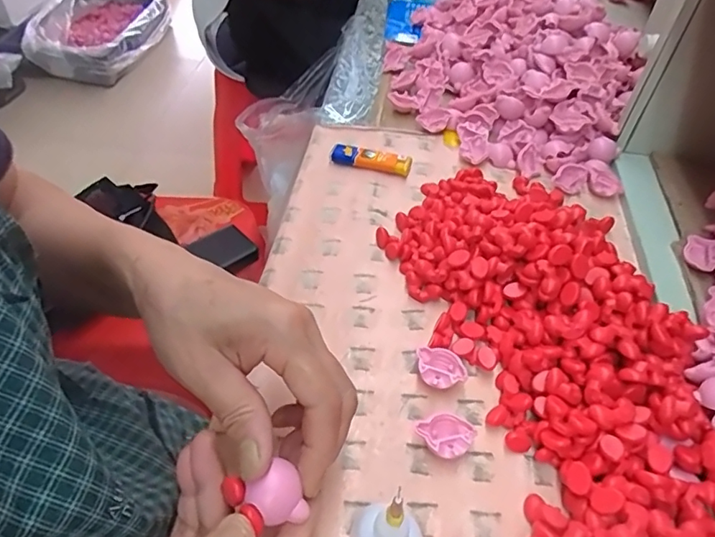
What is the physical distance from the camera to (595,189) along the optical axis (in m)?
0.521

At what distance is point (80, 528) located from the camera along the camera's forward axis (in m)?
0.236

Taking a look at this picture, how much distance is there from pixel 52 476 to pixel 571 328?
12.00 inches

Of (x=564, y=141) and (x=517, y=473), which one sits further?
(x=564, y=141)

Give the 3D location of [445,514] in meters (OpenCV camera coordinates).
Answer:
(0.051, 0.144, 0.310)

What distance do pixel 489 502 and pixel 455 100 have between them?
0.441m

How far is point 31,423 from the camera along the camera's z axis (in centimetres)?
22.5

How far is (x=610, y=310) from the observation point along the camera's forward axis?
0.361m

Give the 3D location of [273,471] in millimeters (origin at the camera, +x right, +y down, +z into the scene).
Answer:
(-40, 95, 250)

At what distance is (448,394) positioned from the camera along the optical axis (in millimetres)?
362

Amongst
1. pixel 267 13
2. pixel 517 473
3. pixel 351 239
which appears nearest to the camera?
pixel 517 473

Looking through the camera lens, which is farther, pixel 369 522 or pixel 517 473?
pixel 517 473

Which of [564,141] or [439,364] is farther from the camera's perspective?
[564,141]

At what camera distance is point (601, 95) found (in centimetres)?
56.3

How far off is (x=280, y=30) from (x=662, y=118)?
715 millimetres

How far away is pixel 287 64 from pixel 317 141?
1.849 ft

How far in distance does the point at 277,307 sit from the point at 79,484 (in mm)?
116

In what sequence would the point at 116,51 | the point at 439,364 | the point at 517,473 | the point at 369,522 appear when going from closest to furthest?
the point at 369,522
the point at 517,473
the point at 439,364
the point at 116,51

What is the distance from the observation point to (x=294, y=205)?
1.629 ft

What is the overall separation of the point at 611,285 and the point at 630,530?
16.1 cm

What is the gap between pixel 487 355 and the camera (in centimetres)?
37.0

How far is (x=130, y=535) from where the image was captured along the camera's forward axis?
0.264 m

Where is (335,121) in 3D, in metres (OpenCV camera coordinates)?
(-0.025, -0.166, 0.600)
